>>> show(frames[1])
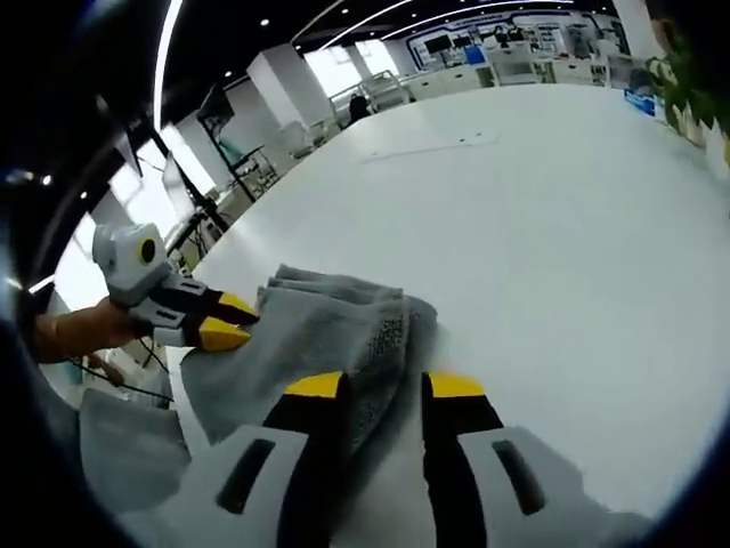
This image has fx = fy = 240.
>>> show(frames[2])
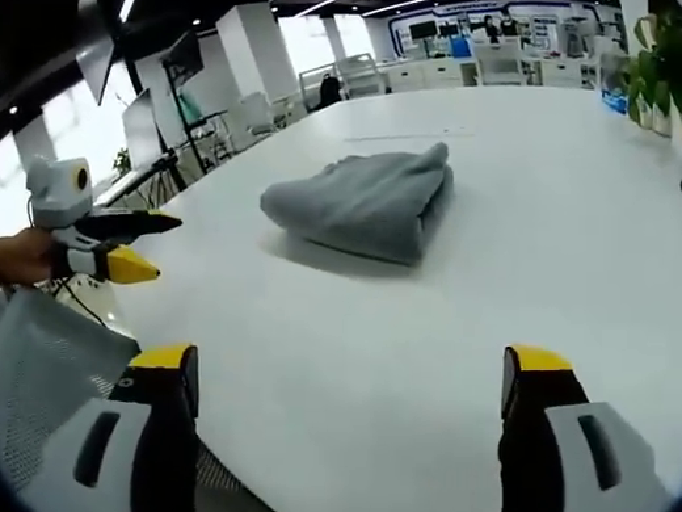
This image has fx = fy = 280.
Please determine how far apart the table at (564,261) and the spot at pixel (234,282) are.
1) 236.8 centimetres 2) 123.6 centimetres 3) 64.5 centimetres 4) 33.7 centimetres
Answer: 4
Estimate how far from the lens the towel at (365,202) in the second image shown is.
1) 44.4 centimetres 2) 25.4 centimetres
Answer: 2
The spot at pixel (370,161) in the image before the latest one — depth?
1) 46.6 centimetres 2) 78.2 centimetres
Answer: 1
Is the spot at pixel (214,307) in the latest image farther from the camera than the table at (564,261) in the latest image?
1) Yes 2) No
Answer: 1
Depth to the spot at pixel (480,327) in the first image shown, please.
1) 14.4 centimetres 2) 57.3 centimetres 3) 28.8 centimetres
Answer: 1
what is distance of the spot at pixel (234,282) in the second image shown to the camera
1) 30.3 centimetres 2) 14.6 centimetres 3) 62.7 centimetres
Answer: 1
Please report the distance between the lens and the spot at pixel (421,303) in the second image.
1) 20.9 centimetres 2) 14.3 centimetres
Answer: 1
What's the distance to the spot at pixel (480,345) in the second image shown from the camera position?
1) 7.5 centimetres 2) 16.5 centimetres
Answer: 2
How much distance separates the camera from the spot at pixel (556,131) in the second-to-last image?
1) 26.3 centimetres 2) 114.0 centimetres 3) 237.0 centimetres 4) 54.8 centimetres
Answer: 1
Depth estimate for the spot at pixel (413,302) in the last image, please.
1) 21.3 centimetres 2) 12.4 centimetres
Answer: 1
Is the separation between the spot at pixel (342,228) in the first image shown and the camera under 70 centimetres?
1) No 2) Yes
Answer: 2
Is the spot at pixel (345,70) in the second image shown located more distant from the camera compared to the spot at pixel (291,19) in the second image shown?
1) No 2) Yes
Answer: 1
